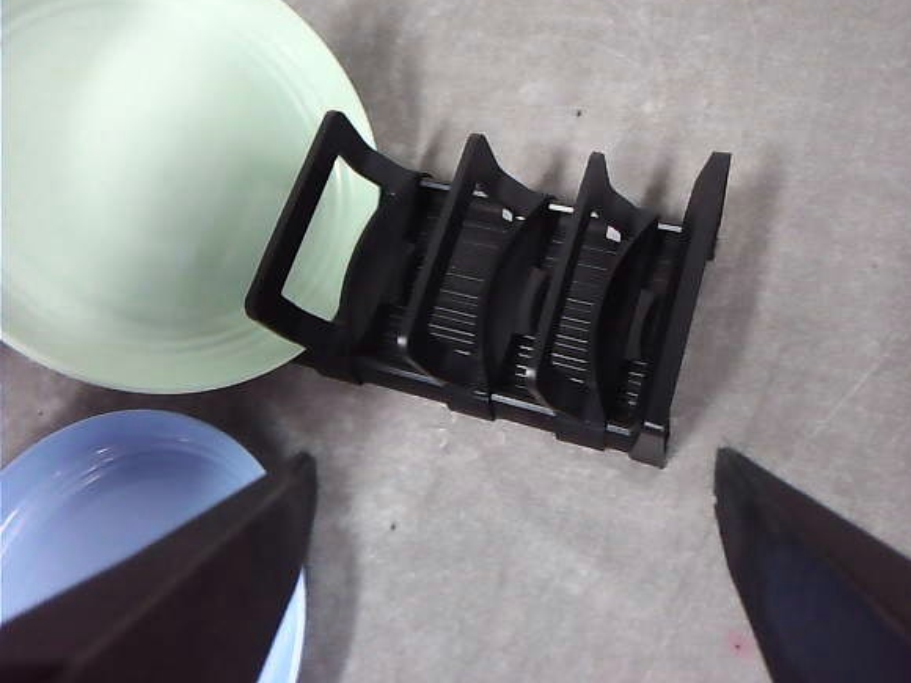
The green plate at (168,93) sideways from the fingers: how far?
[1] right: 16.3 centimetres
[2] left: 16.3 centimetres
2

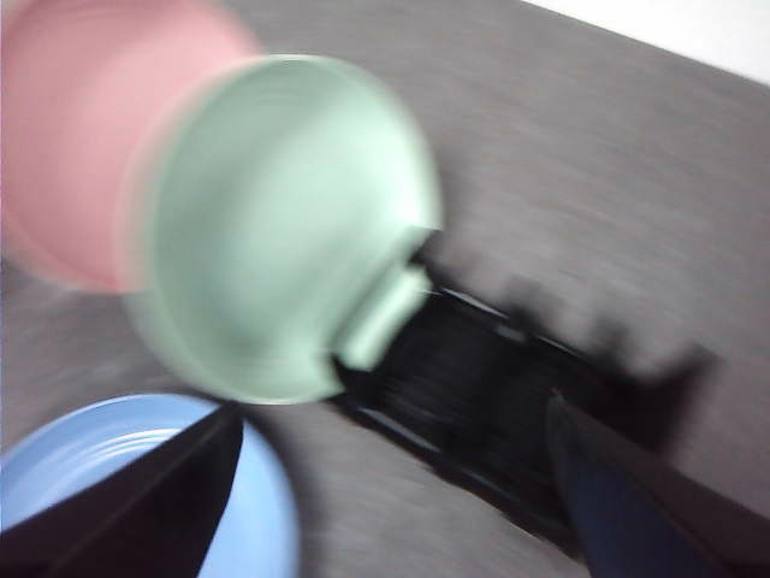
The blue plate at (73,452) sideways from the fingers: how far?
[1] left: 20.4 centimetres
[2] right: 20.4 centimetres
1

